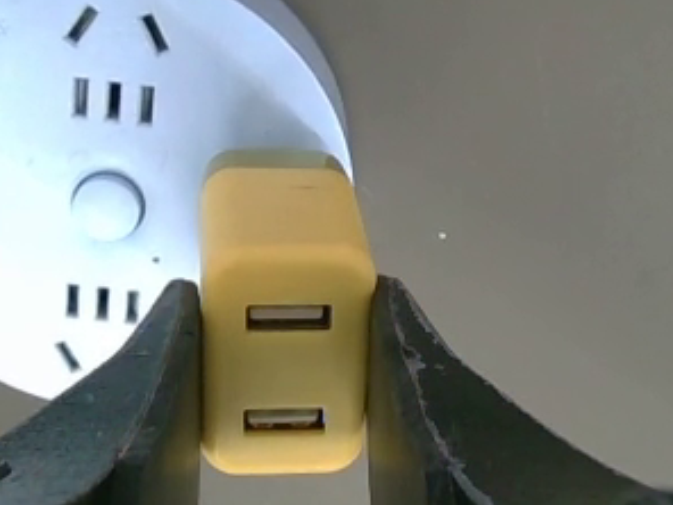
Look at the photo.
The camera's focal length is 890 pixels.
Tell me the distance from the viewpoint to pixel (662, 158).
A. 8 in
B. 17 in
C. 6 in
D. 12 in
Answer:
A
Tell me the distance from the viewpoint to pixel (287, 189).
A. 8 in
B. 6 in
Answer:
B
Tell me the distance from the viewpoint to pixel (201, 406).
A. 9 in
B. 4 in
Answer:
B
